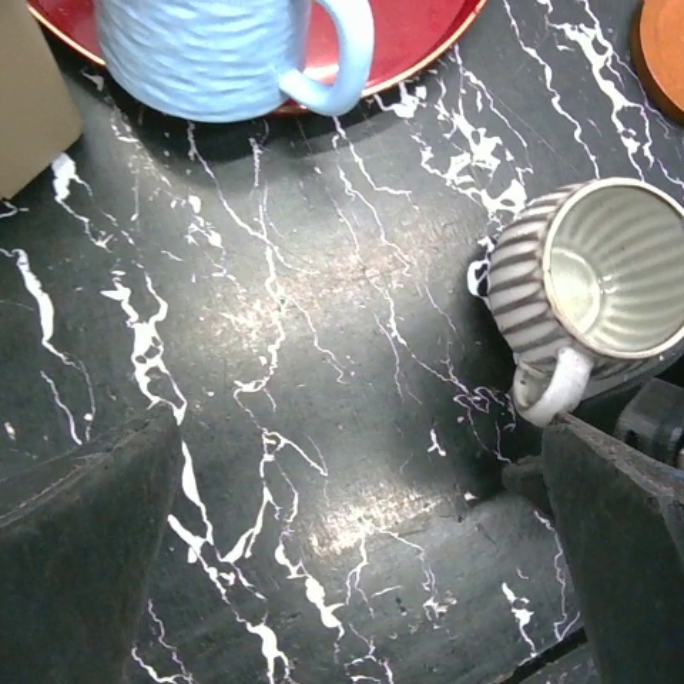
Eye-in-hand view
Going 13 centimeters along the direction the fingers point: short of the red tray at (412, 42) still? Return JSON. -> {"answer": true}
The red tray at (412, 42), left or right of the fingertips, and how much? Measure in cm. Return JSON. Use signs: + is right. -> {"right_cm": 2.7}
